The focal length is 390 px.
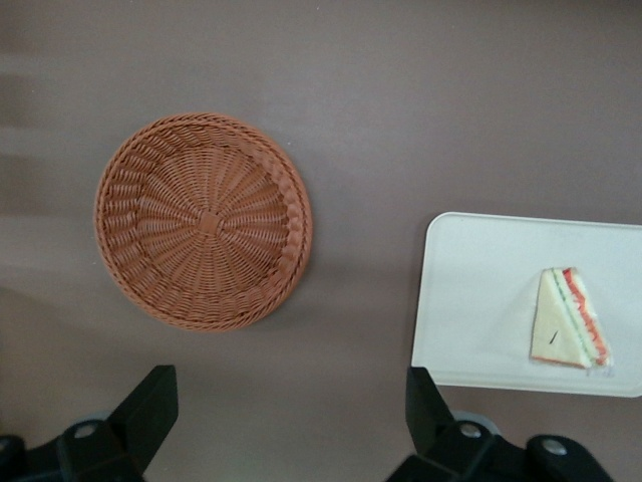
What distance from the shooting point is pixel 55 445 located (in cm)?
10.1

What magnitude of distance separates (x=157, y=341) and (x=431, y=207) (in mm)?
462

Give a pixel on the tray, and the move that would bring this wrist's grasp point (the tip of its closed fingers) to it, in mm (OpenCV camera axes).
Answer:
(471, 302), offset (235, 32, 420)

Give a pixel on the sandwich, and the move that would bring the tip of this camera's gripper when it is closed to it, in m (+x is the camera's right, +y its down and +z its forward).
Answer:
(569, 319), offset (0.345, 0.047, 0.360)

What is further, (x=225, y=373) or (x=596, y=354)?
(x=225, y=373)

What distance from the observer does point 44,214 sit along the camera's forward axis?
57.0 cm

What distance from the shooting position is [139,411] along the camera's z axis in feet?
0.384

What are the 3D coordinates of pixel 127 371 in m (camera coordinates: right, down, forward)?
(-0.308, 0.196, 0.609)

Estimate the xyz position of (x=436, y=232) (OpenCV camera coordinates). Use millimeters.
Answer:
(165, -20, 566)

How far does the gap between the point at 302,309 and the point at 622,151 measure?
511 mm

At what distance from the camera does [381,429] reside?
24.40 inches

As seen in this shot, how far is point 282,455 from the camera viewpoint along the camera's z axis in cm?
62.9

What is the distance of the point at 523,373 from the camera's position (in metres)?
0.599

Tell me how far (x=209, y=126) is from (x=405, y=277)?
346 millimetres

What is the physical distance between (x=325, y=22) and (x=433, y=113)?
19.3 centimetres

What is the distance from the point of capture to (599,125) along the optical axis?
54.2 centimetres

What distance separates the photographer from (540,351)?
570mm

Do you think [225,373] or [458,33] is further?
[225,373]

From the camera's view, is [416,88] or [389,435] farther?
[389,435]
